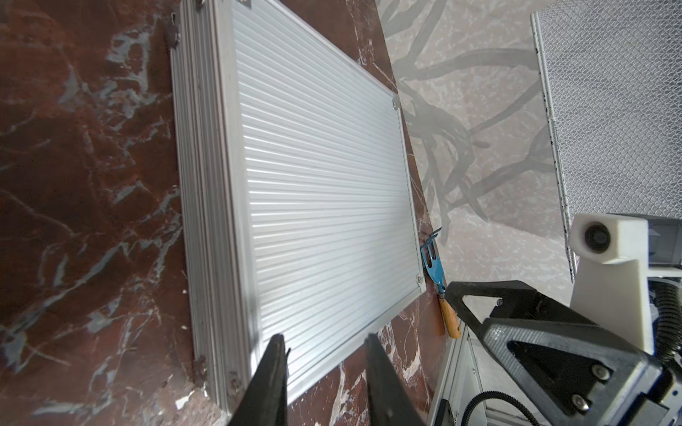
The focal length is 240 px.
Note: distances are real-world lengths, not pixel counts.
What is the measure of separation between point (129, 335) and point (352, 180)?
147 mm

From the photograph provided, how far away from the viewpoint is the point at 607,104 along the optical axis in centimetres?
34.7

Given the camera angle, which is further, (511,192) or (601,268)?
(511,192)

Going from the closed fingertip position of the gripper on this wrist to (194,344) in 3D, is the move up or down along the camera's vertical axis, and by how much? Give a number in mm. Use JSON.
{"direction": "down", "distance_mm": 21}

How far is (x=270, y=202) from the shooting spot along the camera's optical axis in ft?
0.39

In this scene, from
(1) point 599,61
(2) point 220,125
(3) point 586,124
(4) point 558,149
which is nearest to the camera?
(2) point 220,125

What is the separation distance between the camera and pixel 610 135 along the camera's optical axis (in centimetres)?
35.4

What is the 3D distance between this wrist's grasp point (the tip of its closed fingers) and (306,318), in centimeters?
3.5

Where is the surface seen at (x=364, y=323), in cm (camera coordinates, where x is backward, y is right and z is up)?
(-15.9, 1.7, -6.9)

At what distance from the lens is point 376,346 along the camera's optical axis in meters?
0.08

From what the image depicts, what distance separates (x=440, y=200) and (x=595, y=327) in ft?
1.27

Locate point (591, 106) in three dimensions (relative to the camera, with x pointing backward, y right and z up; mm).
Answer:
(-356, 376, 148)

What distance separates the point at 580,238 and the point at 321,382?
0.783 feet

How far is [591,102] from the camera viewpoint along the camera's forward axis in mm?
355

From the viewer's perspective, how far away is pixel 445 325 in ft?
1.55

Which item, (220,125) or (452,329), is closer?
(220,125)

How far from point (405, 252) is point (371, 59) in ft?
1.00

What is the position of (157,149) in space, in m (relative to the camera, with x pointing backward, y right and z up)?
(-0.138, -0.106, 0.034)

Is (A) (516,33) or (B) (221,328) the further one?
(A) (516,33)

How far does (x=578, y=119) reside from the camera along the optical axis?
36.7cm

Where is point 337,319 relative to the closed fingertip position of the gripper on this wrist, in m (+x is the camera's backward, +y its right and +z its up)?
(-0.046, -0.001, -0.009)

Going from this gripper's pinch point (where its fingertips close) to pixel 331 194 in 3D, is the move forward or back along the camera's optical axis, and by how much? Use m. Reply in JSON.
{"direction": "forward", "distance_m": 0.055}

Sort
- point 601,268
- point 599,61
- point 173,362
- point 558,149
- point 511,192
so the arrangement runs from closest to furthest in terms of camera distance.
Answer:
point 173,362 → point 601,268 → point 558,149 → point 599,61 → point 511,192

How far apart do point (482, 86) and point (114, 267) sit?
52.8 cm

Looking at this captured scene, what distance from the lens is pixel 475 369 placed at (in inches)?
22.67

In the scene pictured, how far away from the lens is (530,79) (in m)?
0.39

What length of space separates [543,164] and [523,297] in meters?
0.32
